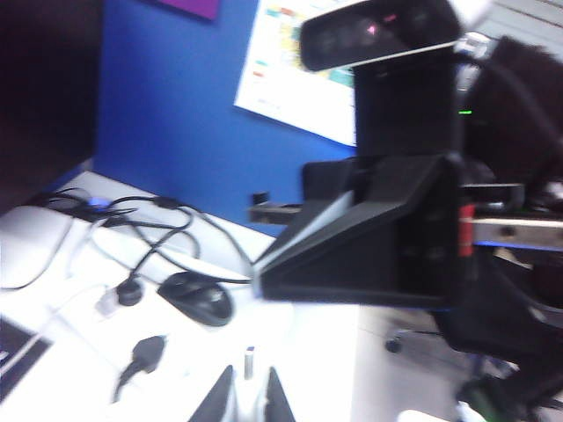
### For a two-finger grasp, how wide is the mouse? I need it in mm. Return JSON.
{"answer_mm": 62}

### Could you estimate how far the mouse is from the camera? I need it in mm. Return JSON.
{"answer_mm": 526}

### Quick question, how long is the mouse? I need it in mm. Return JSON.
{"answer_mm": 101}

